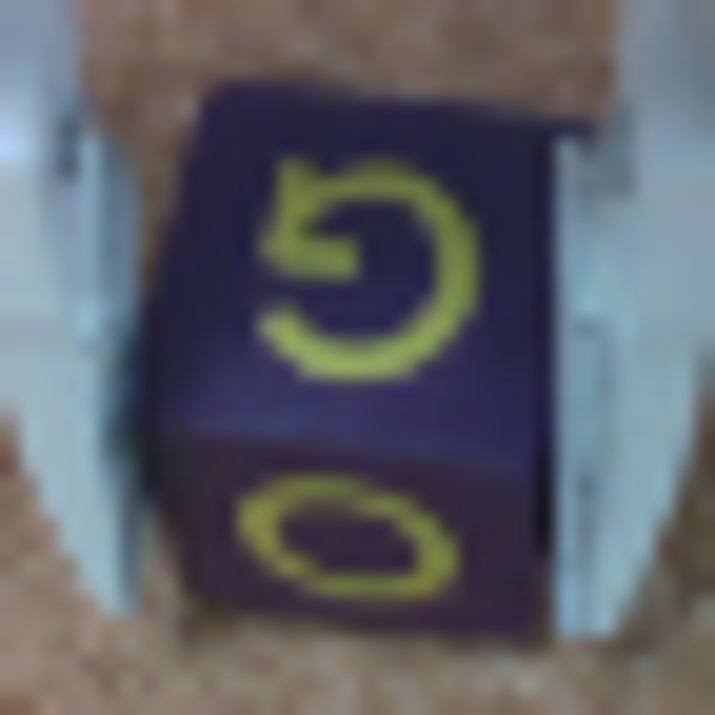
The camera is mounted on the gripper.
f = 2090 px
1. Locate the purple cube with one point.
[367, 387]
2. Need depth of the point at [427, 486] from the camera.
0.176 m
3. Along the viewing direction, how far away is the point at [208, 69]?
0.226 m
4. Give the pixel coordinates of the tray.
Not visible
